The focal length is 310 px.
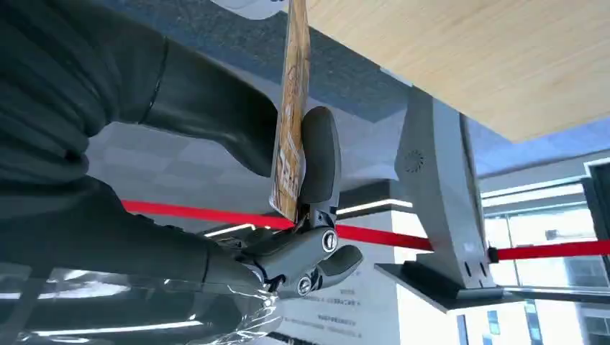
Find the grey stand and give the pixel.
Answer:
(434, 180)

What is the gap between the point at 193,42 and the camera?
50.98 inches

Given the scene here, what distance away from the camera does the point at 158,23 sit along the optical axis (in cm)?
119.2

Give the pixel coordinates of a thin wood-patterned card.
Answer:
(291, 144)

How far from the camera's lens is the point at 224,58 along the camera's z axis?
138.5 centimetres
